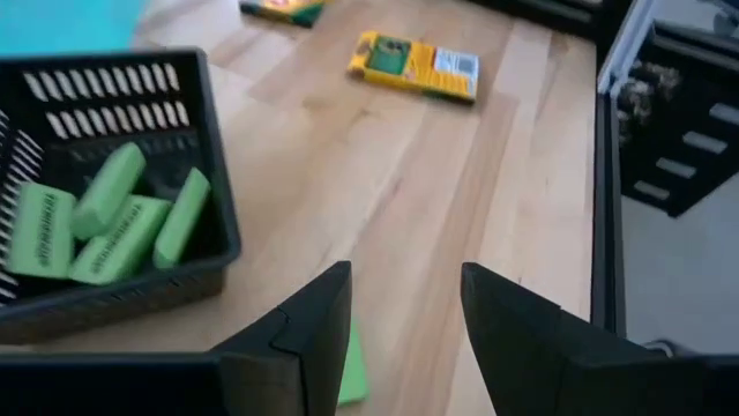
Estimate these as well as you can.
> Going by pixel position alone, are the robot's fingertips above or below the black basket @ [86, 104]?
below
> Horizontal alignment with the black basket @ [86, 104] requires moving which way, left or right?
left
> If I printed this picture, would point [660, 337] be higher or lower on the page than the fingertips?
lower
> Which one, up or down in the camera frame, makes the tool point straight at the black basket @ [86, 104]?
up
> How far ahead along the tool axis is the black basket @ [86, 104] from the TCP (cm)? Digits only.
13
